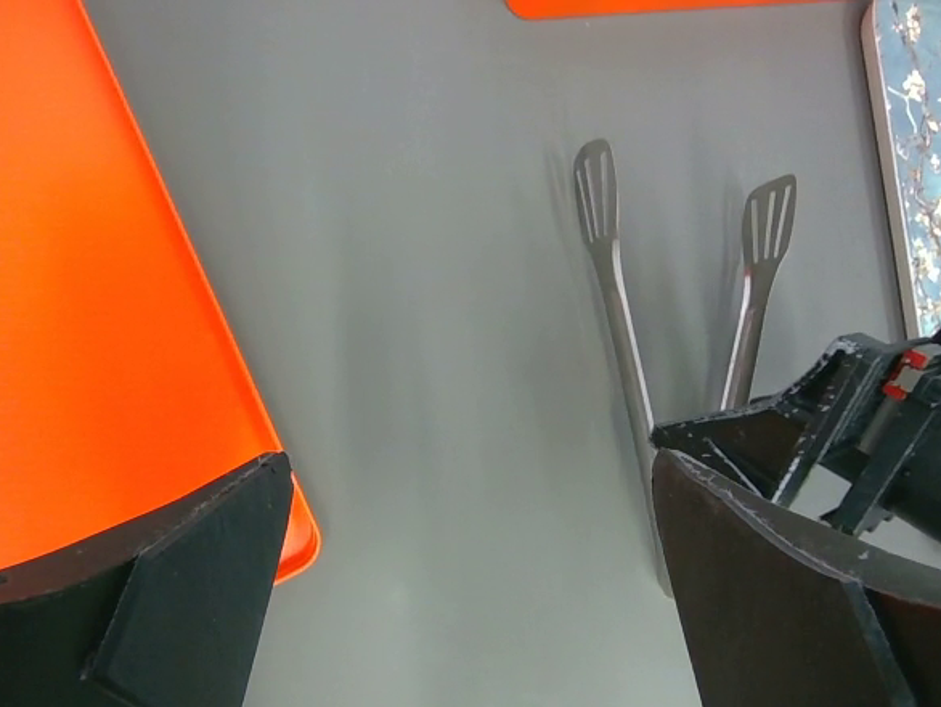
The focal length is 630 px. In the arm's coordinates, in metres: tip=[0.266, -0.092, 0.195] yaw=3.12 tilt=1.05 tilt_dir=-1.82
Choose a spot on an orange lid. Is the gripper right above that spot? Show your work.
Orange lid: at (101, 397)
Spot straight below the gripper: (346, 469)
Gap right in the picture ≈ -0.111 m
Gap up in the picture ≈ 0.032 m
Picture right, in the arm's axes = (cos(yaw), sin(yaw)) = (cos(3.12), sin(3.12)) = (-1.000, 0.022)
Picture up, in the arm's axes = (-sin(yaw), cos(yaw)) = (-0.022, -1.000)
Move = gap right × picture right + gap up × picture up = -0.111 × (-1.000, 0.022) + 0.032 × (-0.022, -1.000) = (0.110, -0.034) m
New position = tip + move = (0.266, -0.092) + (0.110, -0.034) = (0.376, -0.126) m
Length of the move = √(0.110² + (-0.034)²) = 0.115 m
Lined up (within 0.02 m)? 0.115 ≥ 0.02, so no
